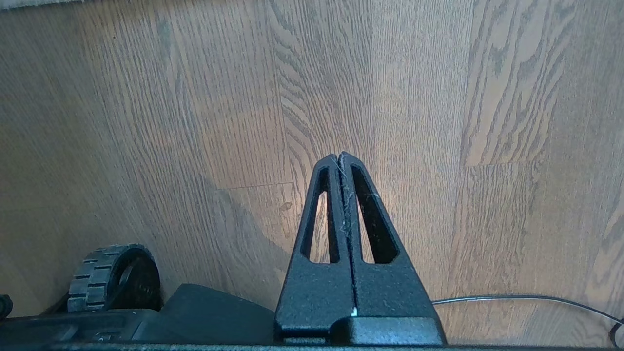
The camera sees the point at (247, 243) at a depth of 52.3 cm.
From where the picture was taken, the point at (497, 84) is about 41.2 cm away.
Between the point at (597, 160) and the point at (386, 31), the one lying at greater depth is the point at (597, 160).
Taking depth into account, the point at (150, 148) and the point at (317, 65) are 27.0 cm apart.
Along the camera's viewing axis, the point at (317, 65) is 40.7 cm out.
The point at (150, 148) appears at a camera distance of 45.9 cm.
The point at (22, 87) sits 42.5 cm from the camera.
